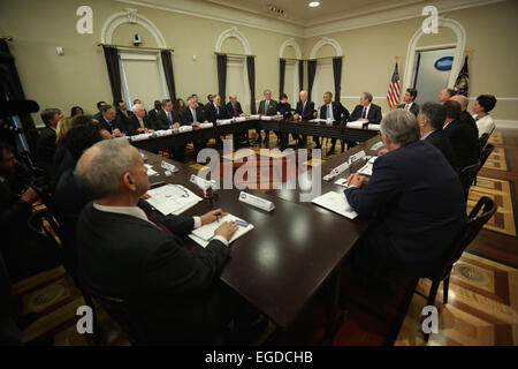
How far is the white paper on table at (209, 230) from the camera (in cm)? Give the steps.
Edge pixels: (188, 236), (253, 225)
Actual size ≈ 36.9 cm
Size in the image = √((253 - 188)² + (236 - 225)²) = 66 px
Focal length ≈ 240 px
Distance = focal length · actual size / size in the image = 240 · 36.9 / 66 = 134.2 cm
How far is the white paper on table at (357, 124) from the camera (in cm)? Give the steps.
Edge pixels: (347, 123), (365, 123)
Actual size ≈ 32.8 cm
Size in the image = 365 - 347 = 18 px
Distance = focal length · actual size / size in the image = 240 · 32.8 / 18 = 437.3 cm
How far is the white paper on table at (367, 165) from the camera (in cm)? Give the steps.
Edge pixels: (373, 156), (366, 175)
Actual size ≈ 19.5 cm
Size in the image = √((373 - 366)² + (175 - 156)²) = 20 px
Distance = focal length · actual size / size in the image = 240 · 19.5 / 20 = 234.0 cm
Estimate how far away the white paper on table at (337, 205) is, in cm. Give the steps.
Edge pixels: (313, 199), (356, 216)
Actual size ≈ 32.6 cm
Size in the image = √((356 - 313)² + (216 - 199)²) = 46 px
Distance = focal length · actual size / size in the image = 240 · 32.6 / 46 = 170.1 cm
